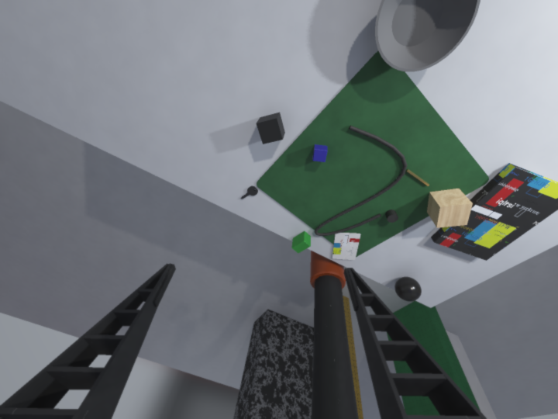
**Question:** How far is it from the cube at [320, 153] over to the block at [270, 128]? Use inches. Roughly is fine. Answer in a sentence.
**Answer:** The straight-line distance between the cube at [320, 153] and the block at [270, 128] is 4 in.

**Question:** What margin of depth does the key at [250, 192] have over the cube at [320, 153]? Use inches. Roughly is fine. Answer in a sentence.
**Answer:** How much farther the key at [250, 192] is than the cube at [320, 153] from the camera: 4 in.

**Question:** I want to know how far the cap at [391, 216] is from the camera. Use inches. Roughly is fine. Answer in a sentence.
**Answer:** From the viewpoint of this photo, the cap at [391, 216] is 18 in away.

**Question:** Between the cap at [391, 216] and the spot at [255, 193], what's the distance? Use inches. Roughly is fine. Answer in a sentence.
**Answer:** The estimated distance from the spot at [255, 193] to the cap at [391, 216] is 11 in.

